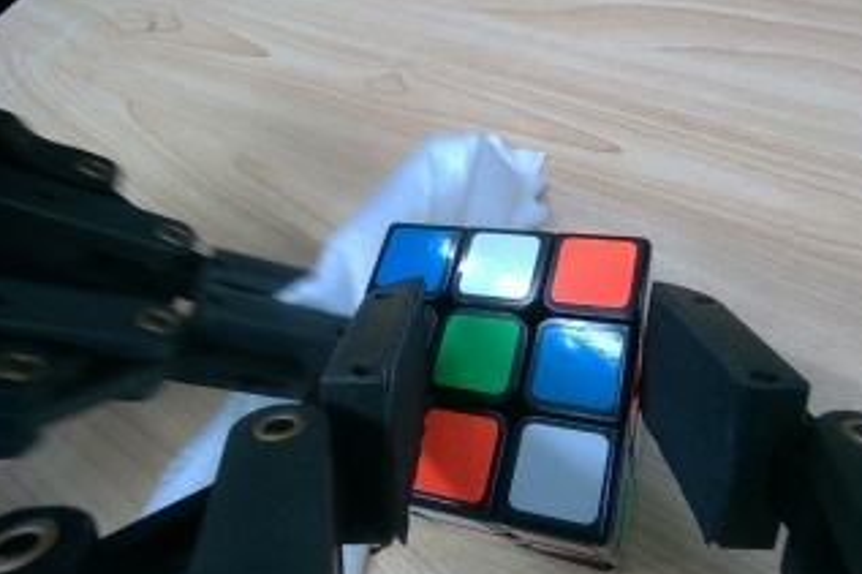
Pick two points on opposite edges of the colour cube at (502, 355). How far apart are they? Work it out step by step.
Actual span ≈ 4.7 cm
Endpoints: (488, 522), (513, 232)
Span in the image = √((513 − 488)² + (522 − 232)²) = 291 px
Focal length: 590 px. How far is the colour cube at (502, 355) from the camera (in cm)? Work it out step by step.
Depth = focal length × actual span ÷ span in the image = 590 × 4.7 ÷ 291 = 9.5 cm
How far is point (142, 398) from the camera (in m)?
0.11
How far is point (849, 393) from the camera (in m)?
0.14
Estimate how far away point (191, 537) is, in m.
0.06
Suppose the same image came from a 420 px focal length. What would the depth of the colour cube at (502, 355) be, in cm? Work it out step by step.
Depth = focal length × actual span ÷ span in the image = 420 × 4.7 ÷ 291 = 6.8 cm
